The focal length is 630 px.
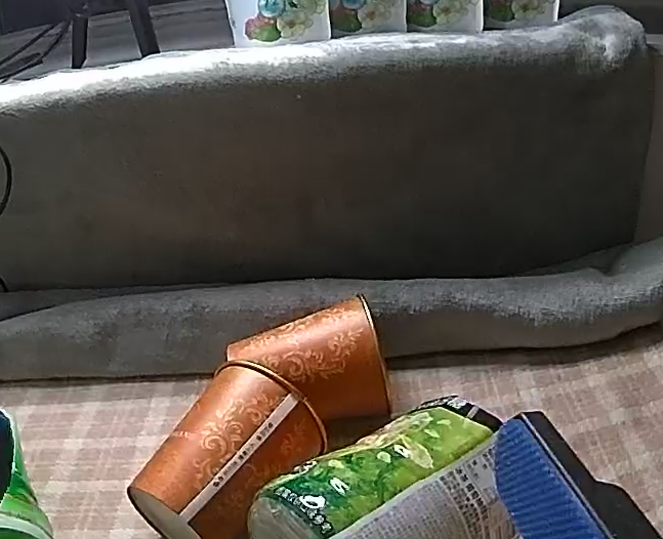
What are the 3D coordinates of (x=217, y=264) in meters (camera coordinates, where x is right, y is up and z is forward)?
(-0.081, 0.003, 0.445)

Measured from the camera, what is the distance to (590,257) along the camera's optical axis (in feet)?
1.496

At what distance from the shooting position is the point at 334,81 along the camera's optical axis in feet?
1.293

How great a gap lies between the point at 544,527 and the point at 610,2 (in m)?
1.275

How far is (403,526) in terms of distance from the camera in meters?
0.212

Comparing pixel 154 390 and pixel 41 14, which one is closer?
pixel 154 390

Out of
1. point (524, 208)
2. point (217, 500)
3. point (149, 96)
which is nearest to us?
point (217, 500)

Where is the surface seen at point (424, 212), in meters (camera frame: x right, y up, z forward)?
(0.066, 0.039, 0.438)

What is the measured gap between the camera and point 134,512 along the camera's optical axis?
317 mm

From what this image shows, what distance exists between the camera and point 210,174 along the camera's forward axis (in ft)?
1.362

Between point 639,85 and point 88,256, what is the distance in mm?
420

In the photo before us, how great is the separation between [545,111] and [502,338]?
0.516 feet

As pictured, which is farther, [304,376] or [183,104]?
[183,104]

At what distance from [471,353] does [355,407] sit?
11.2 centimetres

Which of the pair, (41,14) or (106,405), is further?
(41,14)

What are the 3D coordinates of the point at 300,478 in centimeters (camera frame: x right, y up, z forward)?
(-1.0, -7.9, 23.0)

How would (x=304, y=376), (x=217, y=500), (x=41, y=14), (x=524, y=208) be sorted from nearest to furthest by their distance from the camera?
(x=217, y=500), (x=304, y=376), (x=524, y=208), (x=41, y=14)

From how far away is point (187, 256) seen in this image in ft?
1.445

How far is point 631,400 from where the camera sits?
1.192 feet

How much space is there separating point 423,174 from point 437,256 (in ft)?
0.208

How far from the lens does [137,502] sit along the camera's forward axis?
0.929 feet

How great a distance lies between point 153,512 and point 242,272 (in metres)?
0.205

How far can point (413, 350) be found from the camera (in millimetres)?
424
